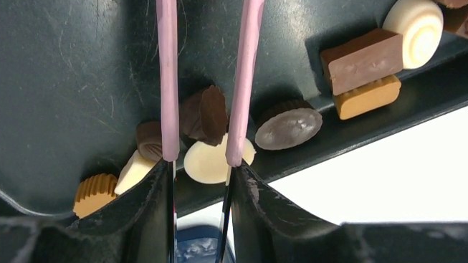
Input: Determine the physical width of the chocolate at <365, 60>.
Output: 1 inch
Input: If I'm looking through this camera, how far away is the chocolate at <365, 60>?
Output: 6 inches
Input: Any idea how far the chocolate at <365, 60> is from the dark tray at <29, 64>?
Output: 6 inches
